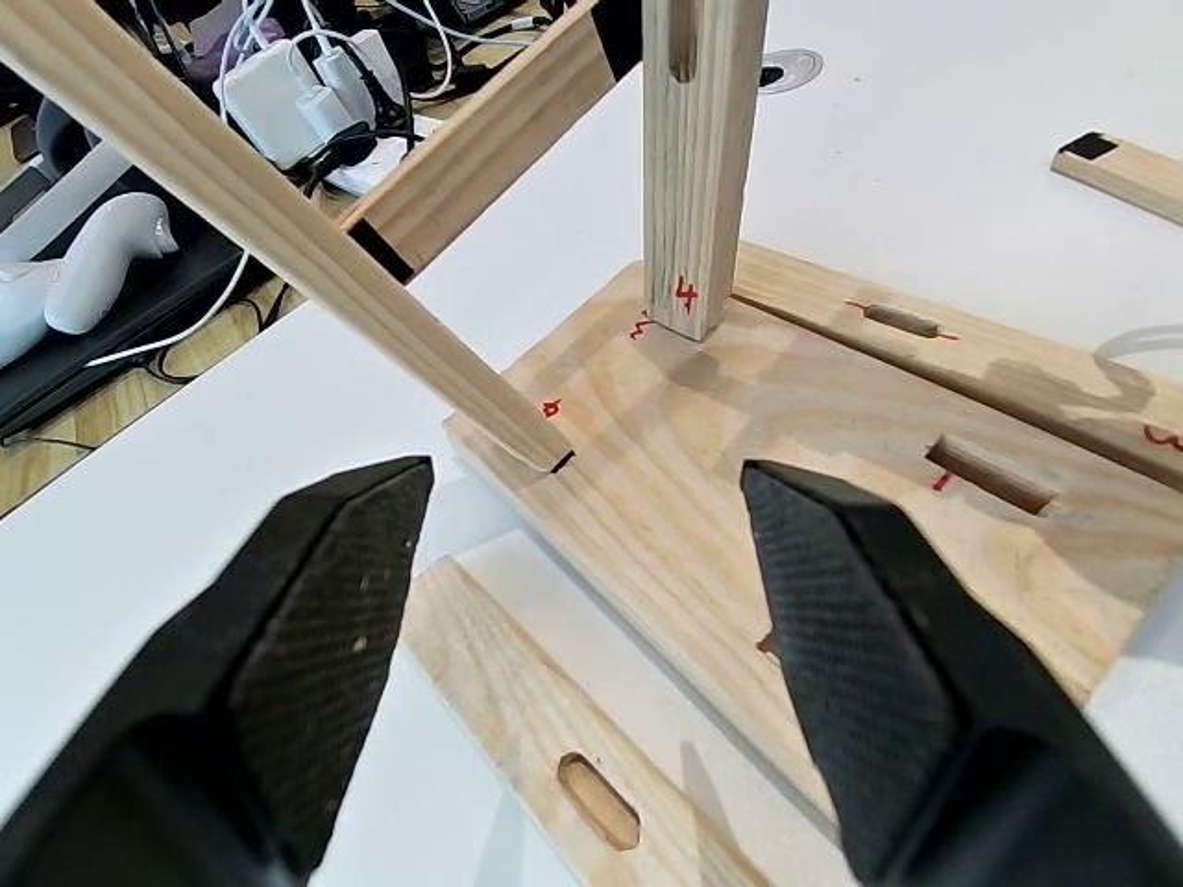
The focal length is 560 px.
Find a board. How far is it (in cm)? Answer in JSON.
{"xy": [610, 812], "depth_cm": 16.7}
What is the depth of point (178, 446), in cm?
35.2
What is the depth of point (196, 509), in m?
0.316
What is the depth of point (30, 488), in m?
0.388
